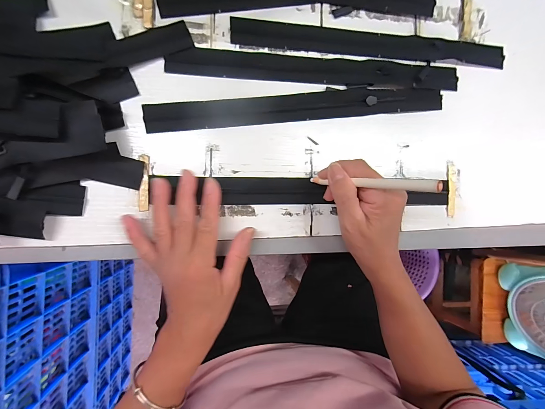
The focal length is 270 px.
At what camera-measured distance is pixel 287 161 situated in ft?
1.006

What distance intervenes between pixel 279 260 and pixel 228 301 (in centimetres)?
78.9

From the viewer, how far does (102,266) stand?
0.736 meters

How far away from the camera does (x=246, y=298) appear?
48.5 centimetres

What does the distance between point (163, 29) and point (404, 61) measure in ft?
0.933

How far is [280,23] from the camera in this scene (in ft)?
1.008

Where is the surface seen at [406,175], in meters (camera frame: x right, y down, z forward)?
(0.166, -0.036, 0.328)

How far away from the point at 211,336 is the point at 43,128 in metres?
0.244

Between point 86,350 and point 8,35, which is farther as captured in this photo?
point 86,350

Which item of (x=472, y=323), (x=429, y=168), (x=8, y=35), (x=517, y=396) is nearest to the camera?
(x=8, y=35)

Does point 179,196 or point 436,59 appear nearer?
point 179,196

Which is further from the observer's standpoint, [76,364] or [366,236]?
[76,364]

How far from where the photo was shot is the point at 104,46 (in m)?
0.270

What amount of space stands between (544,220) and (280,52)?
1.415 ft

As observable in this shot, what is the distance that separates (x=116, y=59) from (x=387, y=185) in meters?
0.298

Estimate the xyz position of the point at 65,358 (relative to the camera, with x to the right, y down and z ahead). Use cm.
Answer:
(-44.7, 33.3, 57.4)

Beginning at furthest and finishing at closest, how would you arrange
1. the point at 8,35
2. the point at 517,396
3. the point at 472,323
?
the point at 472,323, the point at 517,396, the point at 8,35

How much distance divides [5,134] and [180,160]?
0.143 metres

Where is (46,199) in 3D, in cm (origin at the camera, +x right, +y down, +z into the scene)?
(-21.9, -0.5, 25.7)

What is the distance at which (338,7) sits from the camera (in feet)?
1.035

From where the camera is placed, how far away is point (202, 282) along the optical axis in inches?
9.73

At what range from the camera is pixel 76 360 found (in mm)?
622

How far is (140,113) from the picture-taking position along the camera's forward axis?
0.922 ft
